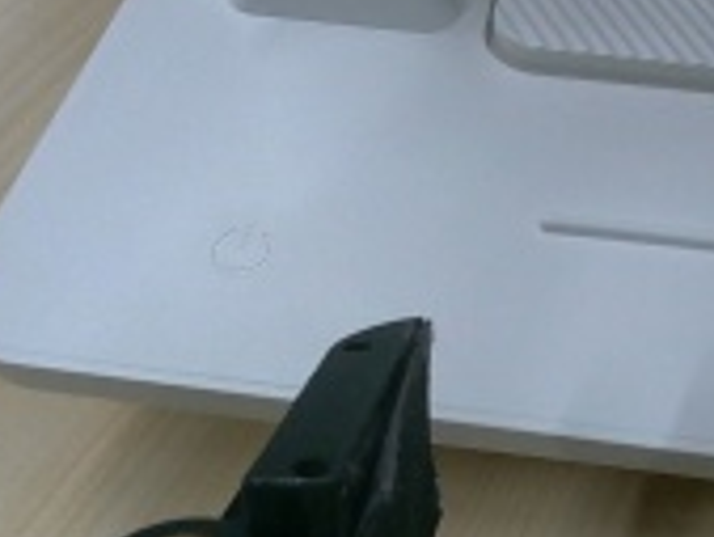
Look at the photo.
<question>Camera-wise, the spot at [61, 522] or the spot at [276, 323], which is closer?</question>
<answer>The spot at [276, 323]</answer>
<question>In the actual world, the spot at [124, 82] is how far from the spot at [6, 534]? A rough figure will do.</question>
<answer>Approximately 9cm</answer>
<question>What's the distance from my viewpoint to the spot at [627, 530]? A rough figure will do.</question>
<answer>Approximately 15cm</answer>
<question>Work out whether the spot at [6, 534] or the spot at [416, 302] is the more distant one.</question>
<answer>The spot at [6, 534]</answer>
<question>How far away from the viewer does the spot at [124, 82] sit? A rough figure will do.</question>
<answer>Approximately 20cm</answer>
<question>Let me know the depth of the spot at [585, 99]. A rough figure will do.</question>
<answer>Approximately 18cm</answer>
